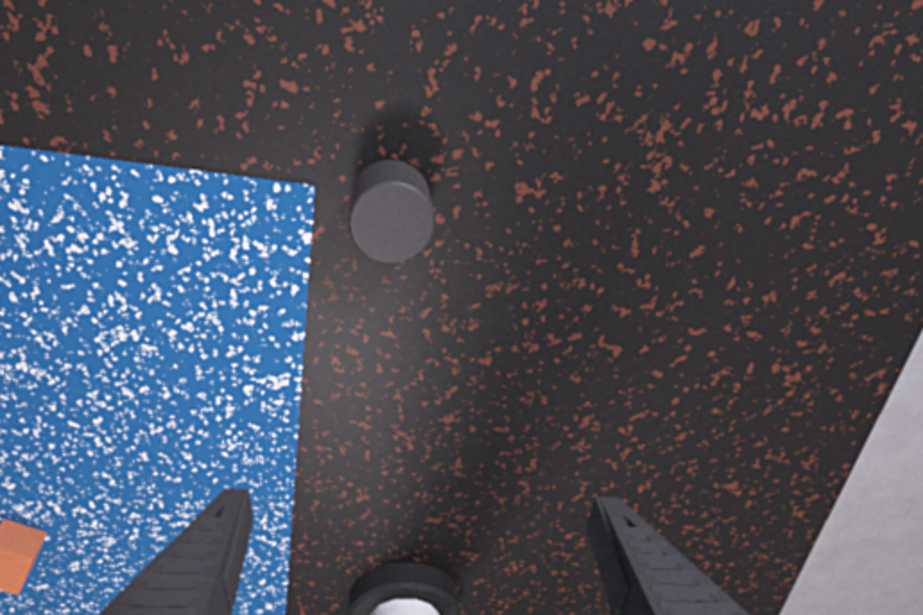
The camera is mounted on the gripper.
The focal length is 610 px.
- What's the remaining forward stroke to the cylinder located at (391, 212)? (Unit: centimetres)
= 17.2
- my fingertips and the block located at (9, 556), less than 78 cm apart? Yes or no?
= Yes
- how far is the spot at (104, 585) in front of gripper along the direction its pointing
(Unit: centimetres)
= 19.5
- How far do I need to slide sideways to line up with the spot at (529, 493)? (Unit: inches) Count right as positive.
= 3.7
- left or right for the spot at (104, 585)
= left
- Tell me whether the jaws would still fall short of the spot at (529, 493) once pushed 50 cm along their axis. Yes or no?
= No
